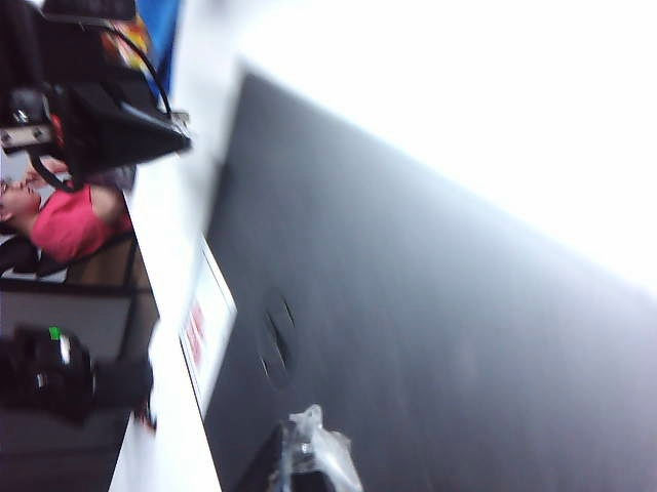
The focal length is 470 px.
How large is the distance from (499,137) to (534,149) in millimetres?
16

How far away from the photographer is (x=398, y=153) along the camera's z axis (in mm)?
221

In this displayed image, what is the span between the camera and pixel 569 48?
15.4 centimetres

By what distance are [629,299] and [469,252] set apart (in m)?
0.06

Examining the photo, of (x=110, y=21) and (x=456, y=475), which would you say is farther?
(x=110, y=21)

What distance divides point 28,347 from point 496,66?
50.5cm

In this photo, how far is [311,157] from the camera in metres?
0.29

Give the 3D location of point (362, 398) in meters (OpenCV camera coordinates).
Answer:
(0.014, 0.075, 0.227)

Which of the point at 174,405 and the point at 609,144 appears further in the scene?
the point at 174,405

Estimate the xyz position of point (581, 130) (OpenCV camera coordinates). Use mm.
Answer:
(78, -36, 149)

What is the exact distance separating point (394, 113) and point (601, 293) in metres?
0.13

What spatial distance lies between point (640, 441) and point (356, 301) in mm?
136

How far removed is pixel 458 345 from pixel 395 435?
0.181 ft

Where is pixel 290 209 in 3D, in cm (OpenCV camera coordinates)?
(-2.9, -2.3, 30.8)

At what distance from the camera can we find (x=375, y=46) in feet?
0.80

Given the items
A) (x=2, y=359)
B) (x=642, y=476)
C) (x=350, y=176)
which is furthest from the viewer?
(x=2, y=359)

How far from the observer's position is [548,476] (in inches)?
5.68

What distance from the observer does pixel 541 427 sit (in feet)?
0.48

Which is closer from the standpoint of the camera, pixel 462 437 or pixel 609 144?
pixel 609 144

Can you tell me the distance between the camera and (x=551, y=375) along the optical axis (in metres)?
0.15

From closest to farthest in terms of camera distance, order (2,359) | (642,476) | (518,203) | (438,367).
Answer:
1. (642,476)
2. (518,203)
3. (438,367)
4. (2,359)

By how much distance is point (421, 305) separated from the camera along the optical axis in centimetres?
19.9

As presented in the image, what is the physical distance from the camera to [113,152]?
1.039ft
